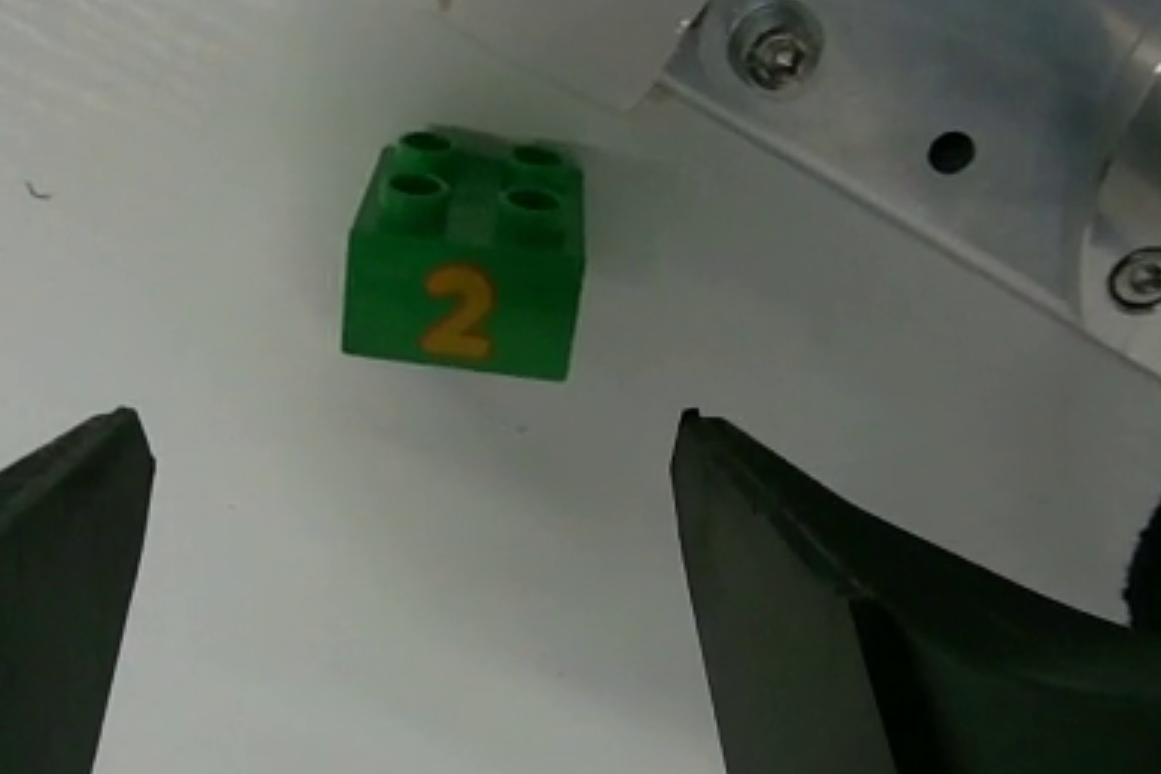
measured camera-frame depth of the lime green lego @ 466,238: 15 cm
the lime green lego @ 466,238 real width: 3 cm
